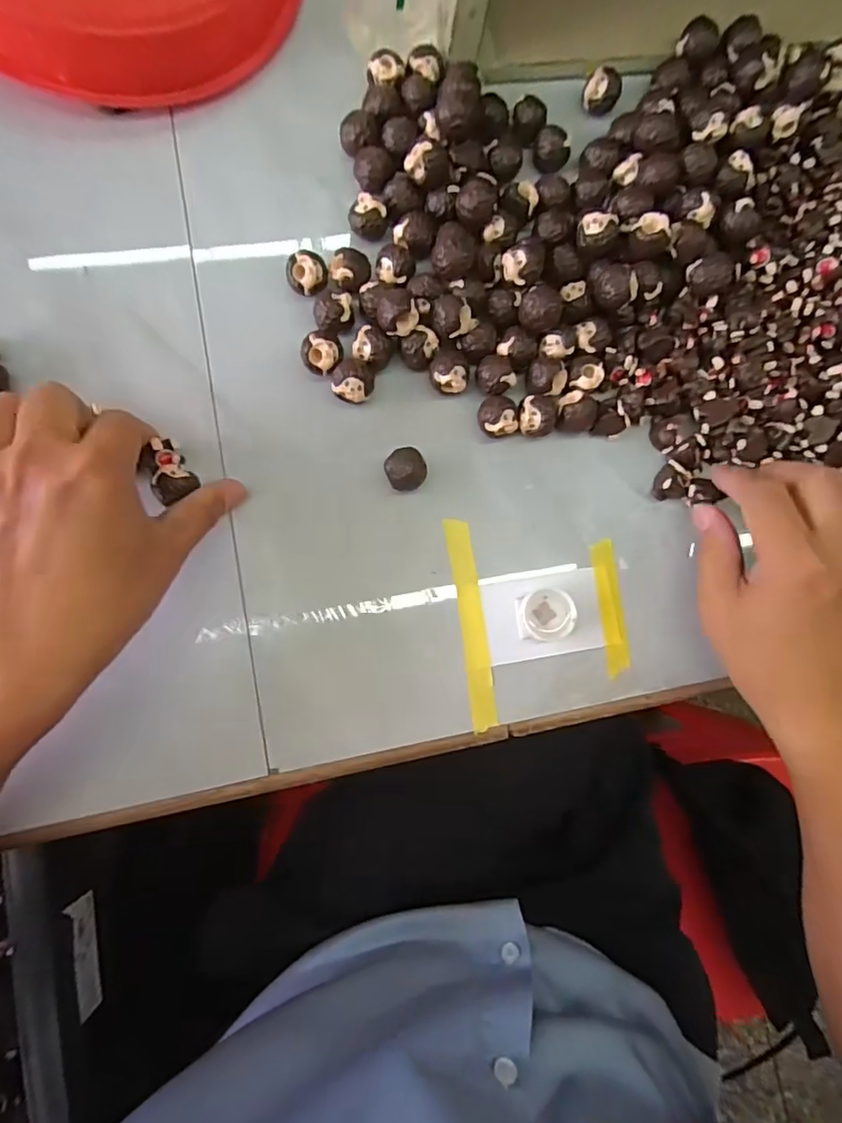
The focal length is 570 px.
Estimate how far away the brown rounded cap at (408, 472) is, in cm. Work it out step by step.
Endpoints: (405, 446), (405, 493)
Real span ≈ 2.8 cm
Span in the image = 493 - 446 = 47 px
Depth = focal length * real span / span in the image = 570 * 2.8 / 47 = 34.0 cm
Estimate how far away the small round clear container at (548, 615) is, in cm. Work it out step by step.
Endpoints: (521, 615), (577, 615)
Real span ≈ 3.4 cm
Span in the image = 577 - 521 = 56 px
Depth = focal length * real span / span in the image = 570 * 3.4 / 56 = 34.6 cm
